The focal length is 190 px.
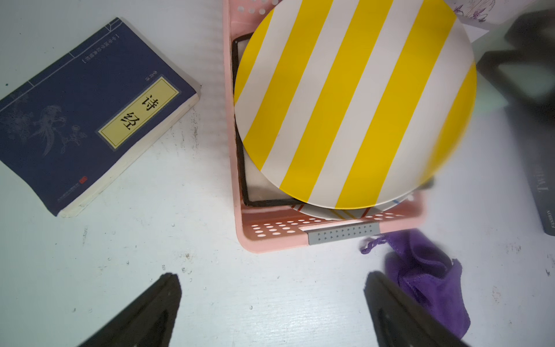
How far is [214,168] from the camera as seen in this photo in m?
0.248

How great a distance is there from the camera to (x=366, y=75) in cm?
21.4

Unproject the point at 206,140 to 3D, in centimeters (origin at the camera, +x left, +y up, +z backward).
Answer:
(8.6, 3.7, -25.0)

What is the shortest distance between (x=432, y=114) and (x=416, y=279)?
19.8cm

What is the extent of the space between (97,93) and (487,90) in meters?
0.408

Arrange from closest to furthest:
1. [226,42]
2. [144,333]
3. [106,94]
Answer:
[144,333] < [226,42] < [106,94]

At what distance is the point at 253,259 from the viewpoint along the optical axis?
0.817 ft

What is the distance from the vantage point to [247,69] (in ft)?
0.797

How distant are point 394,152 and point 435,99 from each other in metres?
0.061

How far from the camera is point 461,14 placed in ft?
1.421

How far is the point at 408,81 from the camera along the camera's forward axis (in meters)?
0.202

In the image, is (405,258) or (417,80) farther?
(405,258)

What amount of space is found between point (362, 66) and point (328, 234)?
0.574 ft

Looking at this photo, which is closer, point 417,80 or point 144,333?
point 144,333

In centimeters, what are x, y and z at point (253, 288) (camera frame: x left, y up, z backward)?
(2.7, -13.8, -24.5)

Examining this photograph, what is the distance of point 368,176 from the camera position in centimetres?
20.9

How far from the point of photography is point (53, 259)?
0.667ft

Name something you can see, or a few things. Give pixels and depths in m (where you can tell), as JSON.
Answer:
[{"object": "dark book", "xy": [545, 192]}, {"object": "blue book", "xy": [90, 114], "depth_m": 0.217}]
